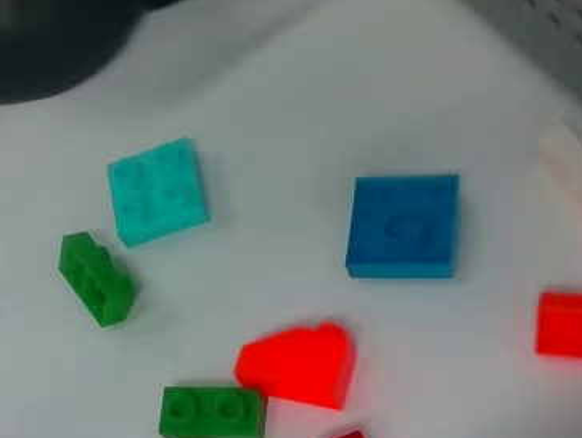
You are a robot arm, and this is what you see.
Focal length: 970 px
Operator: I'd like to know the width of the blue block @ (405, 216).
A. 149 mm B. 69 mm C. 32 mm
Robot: C
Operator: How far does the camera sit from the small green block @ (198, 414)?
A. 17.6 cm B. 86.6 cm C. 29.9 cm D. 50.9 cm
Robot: C
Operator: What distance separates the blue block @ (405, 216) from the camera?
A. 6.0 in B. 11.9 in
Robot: B
